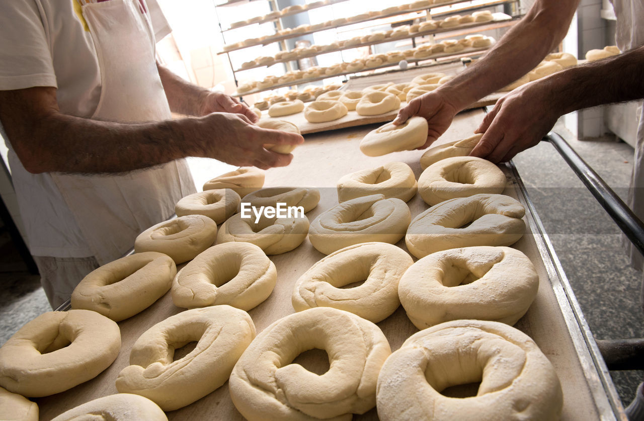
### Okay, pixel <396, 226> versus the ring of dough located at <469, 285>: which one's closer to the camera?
the ring of dough located at <469, 285>

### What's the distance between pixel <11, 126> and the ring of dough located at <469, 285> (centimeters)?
roughly 70.8 centimeters

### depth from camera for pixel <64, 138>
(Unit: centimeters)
roughly 76.7 centimeters

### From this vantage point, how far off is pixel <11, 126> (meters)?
roughly 0.757 meters

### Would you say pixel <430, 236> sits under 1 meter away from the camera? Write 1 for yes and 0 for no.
1

